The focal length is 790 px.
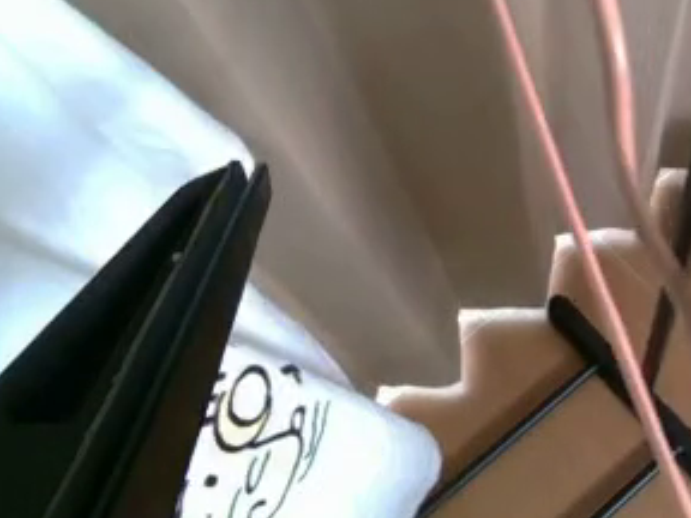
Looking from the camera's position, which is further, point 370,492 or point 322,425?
point 370,492

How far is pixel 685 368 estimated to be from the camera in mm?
1127

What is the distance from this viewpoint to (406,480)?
0.78 m

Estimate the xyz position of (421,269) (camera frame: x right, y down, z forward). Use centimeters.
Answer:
(9.2, 1.2, 92.8)

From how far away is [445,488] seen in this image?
3.775 ft

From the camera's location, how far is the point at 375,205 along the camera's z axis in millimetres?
743

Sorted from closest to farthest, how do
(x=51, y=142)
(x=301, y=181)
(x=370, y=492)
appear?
(x=51, y=142), (x=301, y=181), (x=370, y=492)

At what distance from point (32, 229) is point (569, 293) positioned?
1009 millimetres

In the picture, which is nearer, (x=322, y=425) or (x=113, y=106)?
(x=113, y=106)

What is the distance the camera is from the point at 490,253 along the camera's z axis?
1.02 metres

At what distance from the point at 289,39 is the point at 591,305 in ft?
2.75

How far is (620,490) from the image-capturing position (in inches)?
42.59

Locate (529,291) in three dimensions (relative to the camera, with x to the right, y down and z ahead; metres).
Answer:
(0.274, 0.048, 1.148)

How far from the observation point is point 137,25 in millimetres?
422

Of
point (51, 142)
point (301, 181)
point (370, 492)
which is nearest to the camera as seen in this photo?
point (51, 142)

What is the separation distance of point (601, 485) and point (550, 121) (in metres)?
0.54

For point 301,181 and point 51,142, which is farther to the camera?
point 301,181

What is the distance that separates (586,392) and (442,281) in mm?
301

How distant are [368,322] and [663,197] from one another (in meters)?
0.66

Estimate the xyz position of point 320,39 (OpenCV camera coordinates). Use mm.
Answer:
(-16, -156, 561)

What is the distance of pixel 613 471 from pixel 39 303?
3.137 feet

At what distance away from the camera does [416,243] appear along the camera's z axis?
2.963 feet

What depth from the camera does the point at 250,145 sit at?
53.7 cm
